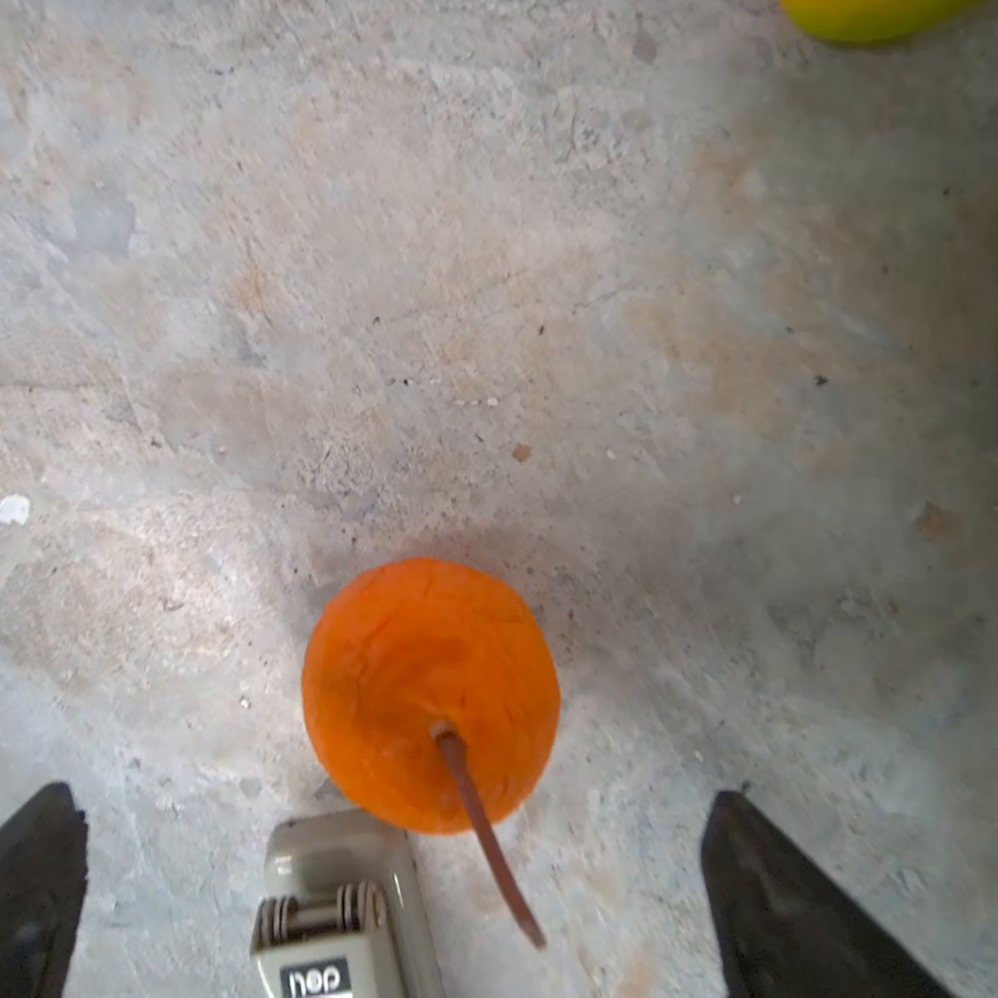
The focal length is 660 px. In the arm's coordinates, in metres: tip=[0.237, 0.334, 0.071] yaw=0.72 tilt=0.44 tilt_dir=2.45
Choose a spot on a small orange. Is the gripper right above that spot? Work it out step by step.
Small orange: pixel (429, 686)
Spot straight below the gripper: (430, 729)
Error right in the image ≈ 0.000 m
Error up in the image ≈ 0.007 m
Image right, in the arm's axes = (cos(yaw), sin(yaw)) = (cos(0.72), sin(0.72)) = (0.752, 0.659)
Image up, in the arm's axes = (-sin(yaw), cos(yaw)) = (-0.659, 0.752)
Move = error right * image right + error up * image up = 0.000 * (0.752, 0.659) + 0.007 * (-0.659, 0.752) = (-0.005, 0.005) m
Goal = tip + move = (0.237, 0.334) + (-0.005, 0.005) = (0.232, 0.339) m
Length of the move = sqrt((-0.005)^2 + 0.005^2) = 0.007 m
Lined up (within 0.02 m)? 0.007 < 0.02, so yes
